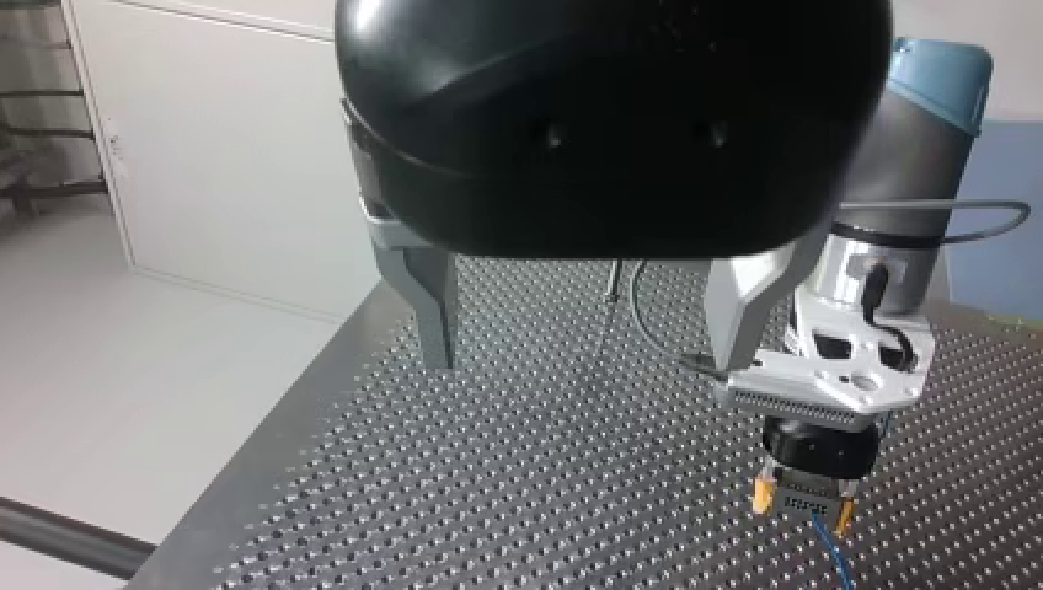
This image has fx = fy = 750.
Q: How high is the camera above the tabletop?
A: 47.1 cm.
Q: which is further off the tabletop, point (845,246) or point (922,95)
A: Point (922,95).
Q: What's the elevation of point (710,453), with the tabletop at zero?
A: 0.0 cm.
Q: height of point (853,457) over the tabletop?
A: 13.5 cm.
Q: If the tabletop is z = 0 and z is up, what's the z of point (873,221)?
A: 28.7 cm.
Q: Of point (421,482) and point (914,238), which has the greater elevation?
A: Point (914,238).
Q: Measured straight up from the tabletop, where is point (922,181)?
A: 31.3 cm.
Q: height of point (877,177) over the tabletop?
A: 31.0 cm.
